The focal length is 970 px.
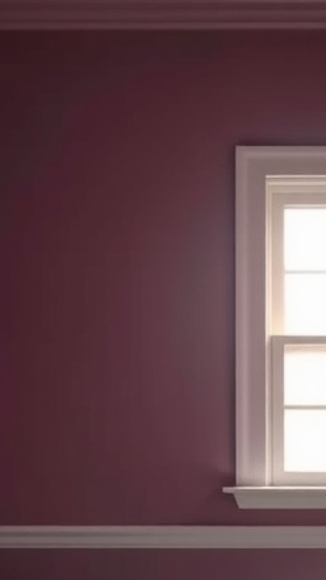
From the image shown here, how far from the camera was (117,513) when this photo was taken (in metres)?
2.74

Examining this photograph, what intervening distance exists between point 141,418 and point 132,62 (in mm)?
1024

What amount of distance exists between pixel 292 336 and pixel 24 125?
981 millimetres

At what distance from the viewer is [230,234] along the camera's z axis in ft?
9.31

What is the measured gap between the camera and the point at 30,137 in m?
2.93

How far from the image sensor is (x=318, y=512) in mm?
2685

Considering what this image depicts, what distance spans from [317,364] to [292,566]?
589 mm

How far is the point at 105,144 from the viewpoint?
9.54 ft

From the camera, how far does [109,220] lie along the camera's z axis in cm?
287

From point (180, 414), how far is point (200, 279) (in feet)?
1.29

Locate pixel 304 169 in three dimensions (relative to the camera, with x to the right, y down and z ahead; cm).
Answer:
(41, -34, 284)

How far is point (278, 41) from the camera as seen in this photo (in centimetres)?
291

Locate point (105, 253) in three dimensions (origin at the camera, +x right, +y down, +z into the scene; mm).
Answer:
(-162, -101, 2853)

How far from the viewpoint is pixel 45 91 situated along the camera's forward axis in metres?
2.95

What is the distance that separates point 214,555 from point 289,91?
4.43ft

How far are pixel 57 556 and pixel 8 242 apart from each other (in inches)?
36.0

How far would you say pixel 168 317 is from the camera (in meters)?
2.81

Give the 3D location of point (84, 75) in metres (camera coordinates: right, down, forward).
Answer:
(-0.22, -0.60, 2.94)
